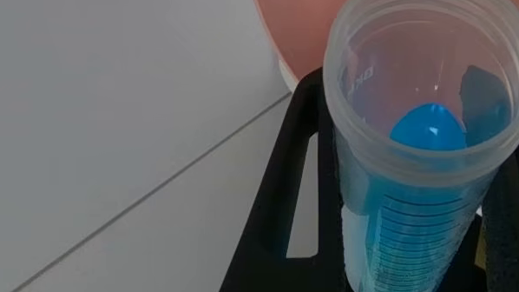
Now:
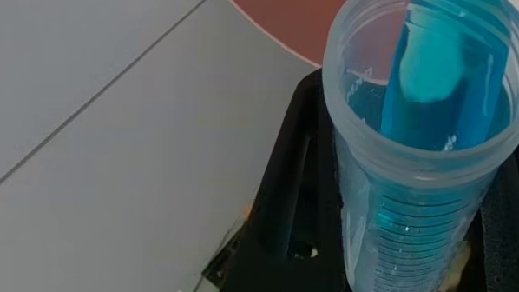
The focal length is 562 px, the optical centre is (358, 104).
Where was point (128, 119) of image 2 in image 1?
[179, 219]
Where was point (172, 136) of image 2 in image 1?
[215, 245]
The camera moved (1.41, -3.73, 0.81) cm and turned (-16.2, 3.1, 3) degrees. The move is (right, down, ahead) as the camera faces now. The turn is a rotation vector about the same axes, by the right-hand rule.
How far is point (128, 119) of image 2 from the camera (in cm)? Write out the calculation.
Match in image 1: (179, 219)
Lens distortion: small
Without the rotation = (179, 219) rotated by (16.2, -3.1, -3) degrees = (151, 69)
Shift in y = 69 - 119 = -50 px
Pixels from centre = 69 - 104 = -35 px
Depth = (focal length * move down - pixels from centre * move ahead) / shift = (562 * (-3.73) - (-35) * 0.81) / (-50) = (-2096.26 - (-28.35)) / (-50) = -2067.91 / (-50) = 41.4 cm
